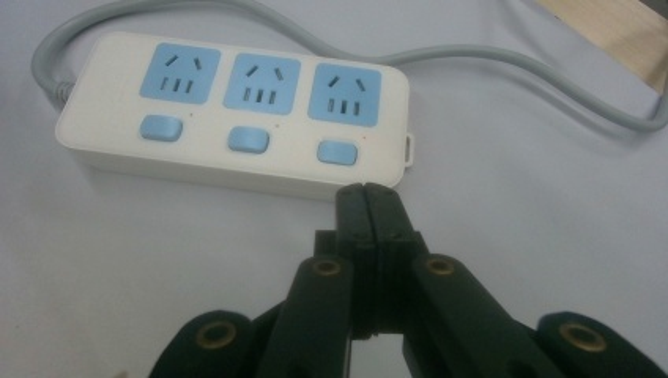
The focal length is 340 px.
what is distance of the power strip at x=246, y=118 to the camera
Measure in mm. The power strip at x=246, y=118 sits about 167 millimetres away.
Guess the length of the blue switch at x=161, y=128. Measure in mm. Looks like 19 millimetres.
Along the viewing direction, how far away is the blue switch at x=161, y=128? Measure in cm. Roughly 16.0 centimetres.
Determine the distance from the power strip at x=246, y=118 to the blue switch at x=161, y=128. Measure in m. About 0.039 metres, straight-line.
